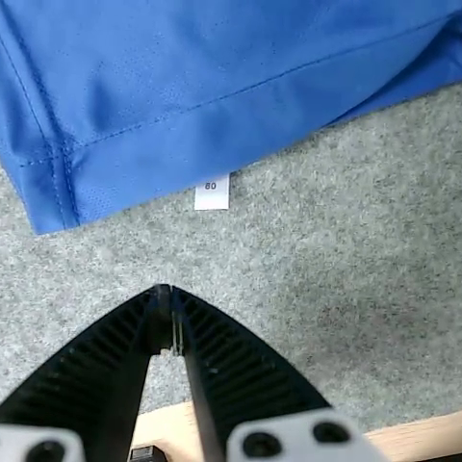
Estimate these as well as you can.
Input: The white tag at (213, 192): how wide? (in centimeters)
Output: Probably around 1.4 centimeters.
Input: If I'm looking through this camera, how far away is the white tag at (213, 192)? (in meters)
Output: The white tag at (213, 192) sits about 0.183 meters away.
